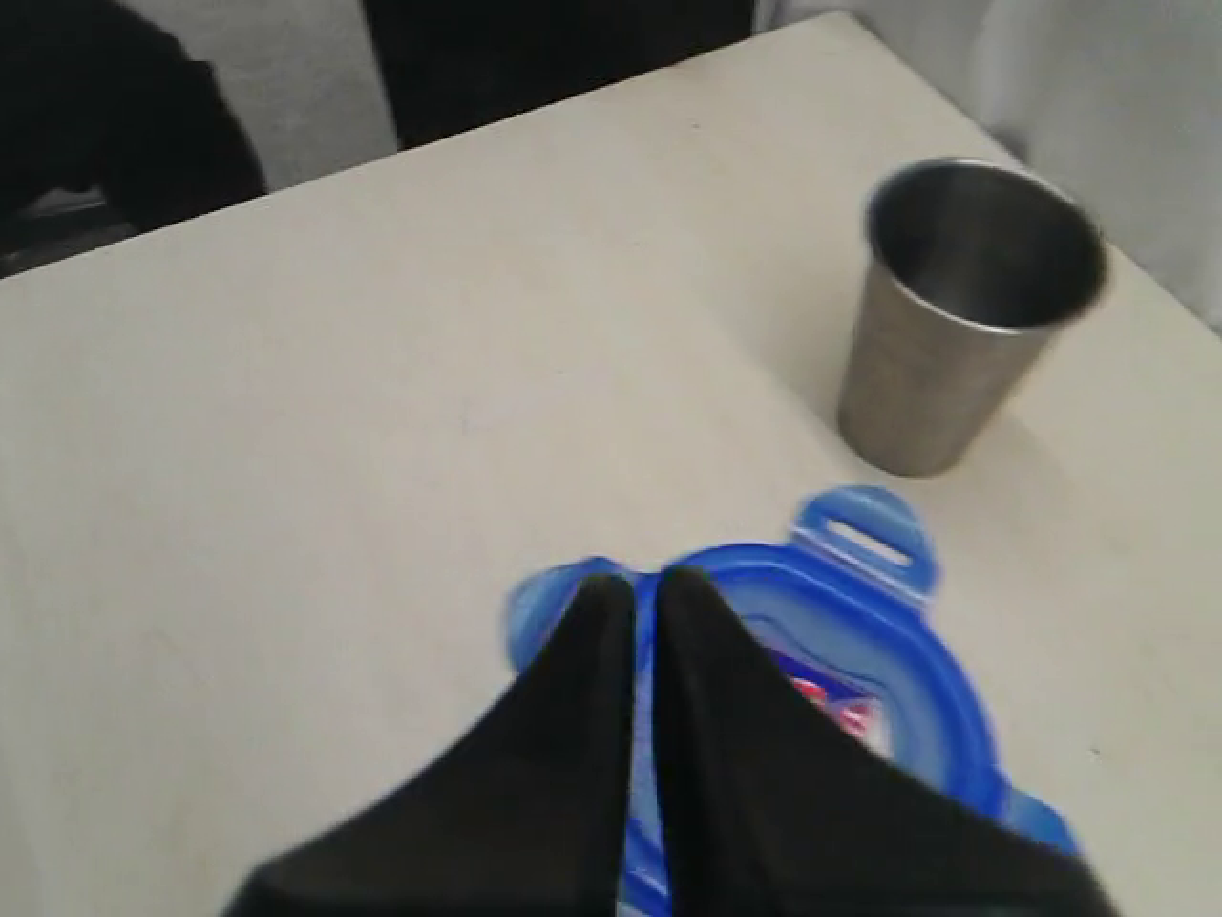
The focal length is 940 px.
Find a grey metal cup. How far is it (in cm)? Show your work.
Pixel: (986, 262)
Endpoints: (839, 416), (1040, 181)
Size in the image = √((1040 − 839)² + (416 − 181)²) = 309 px
Actual size ≈ 13.3 cm
Depth = focal length × actual size ÷ size in the image = 940 × 13.3 ÷ 309 = 40.5 cm
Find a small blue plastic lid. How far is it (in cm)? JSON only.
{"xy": [867, 535], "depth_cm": 43.3}
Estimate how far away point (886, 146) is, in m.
0.591
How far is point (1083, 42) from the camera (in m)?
0.503
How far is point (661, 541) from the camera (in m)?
0.427
